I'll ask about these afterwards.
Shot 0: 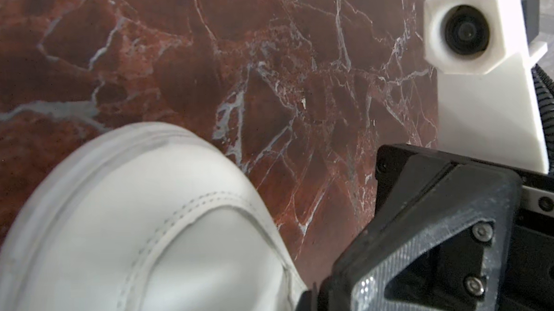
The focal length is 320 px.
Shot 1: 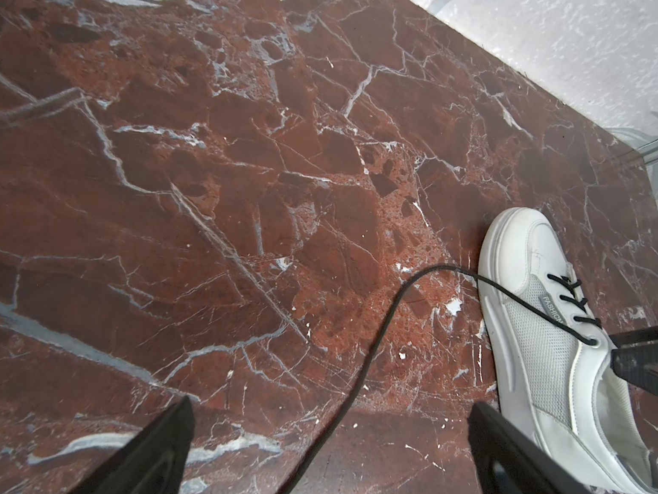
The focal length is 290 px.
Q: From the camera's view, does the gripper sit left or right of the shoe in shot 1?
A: left
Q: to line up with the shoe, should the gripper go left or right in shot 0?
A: left
